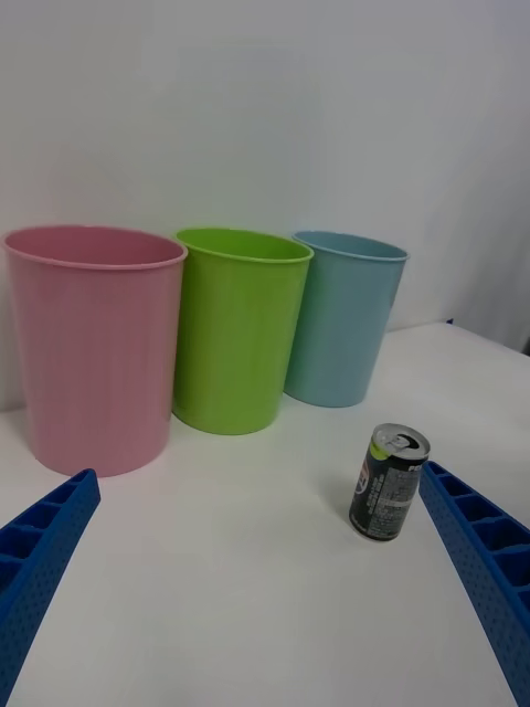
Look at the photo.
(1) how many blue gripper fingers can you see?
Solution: Two fingers
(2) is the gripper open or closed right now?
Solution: The gripper is open.
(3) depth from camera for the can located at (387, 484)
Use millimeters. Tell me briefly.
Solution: 381 mm or so.
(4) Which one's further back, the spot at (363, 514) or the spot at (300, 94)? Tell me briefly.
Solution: The spot at (300, 94) is the farther one.
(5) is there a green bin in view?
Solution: Yes, there is.
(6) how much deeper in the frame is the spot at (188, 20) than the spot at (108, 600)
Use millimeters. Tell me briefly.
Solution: Approximately 148 mm.
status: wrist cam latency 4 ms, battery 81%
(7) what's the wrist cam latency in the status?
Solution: The wrist cam latency is 4 ms.
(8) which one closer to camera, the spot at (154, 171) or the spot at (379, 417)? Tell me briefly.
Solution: The spot at (154, 171) sits closer.
